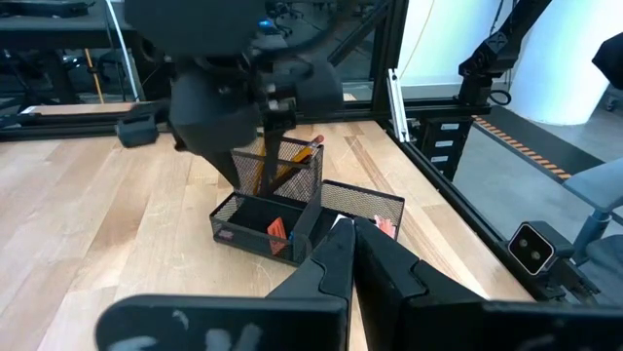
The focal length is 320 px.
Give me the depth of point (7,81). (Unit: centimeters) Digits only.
259.8
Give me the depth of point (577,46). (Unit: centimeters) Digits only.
250.2
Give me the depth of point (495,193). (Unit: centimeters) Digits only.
189.5
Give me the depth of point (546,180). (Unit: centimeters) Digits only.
204.6
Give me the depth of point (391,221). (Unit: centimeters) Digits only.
38.7
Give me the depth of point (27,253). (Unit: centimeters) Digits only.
35.3
